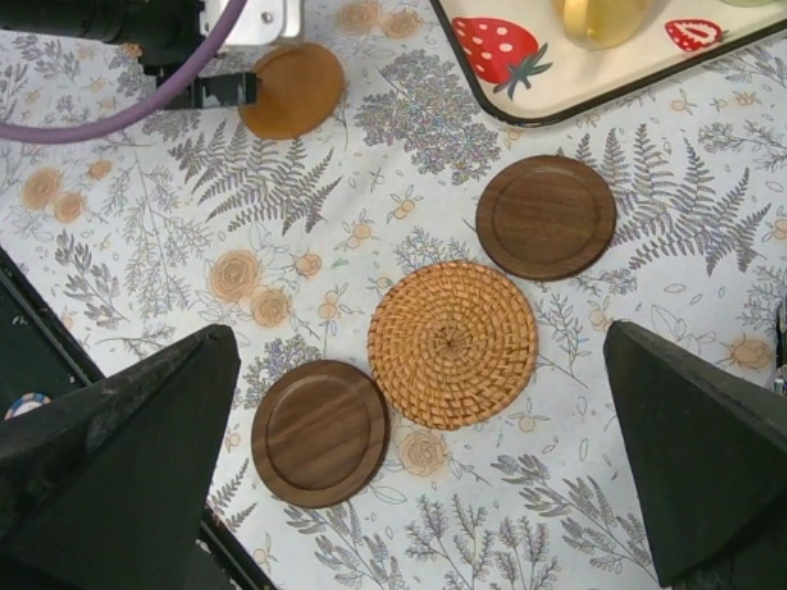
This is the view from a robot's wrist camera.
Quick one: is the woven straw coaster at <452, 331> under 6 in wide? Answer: Yep
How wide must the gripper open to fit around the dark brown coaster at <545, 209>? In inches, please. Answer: I'd put it at 3.5 in.
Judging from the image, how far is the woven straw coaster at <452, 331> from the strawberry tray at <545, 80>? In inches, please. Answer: 7.7 in or so.
